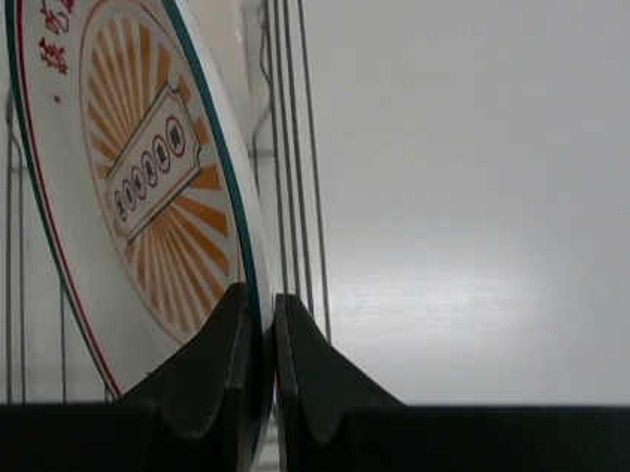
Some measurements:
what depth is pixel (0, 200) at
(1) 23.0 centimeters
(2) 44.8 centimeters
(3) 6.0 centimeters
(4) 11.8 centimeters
2
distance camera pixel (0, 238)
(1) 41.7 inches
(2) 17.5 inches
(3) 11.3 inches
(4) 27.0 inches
2
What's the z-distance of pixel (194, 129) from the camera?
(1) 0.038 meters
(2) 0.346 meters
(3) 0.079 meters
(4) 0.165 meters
4
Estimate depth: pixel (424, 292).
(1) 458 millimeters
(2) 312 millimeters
1
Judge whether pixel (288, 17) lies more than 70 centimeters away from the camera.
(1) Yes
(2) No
2
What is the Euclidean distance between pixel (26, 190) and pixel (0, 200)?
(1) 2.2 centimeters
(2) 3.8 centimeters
1
